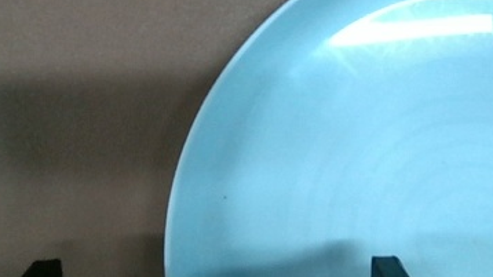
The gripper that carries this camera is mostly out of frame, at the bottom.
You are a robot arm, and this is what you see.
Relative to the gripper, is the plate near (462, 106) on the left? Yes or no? no
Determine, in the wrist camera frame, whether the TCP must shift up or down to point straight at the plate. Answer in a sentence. The answer is up.
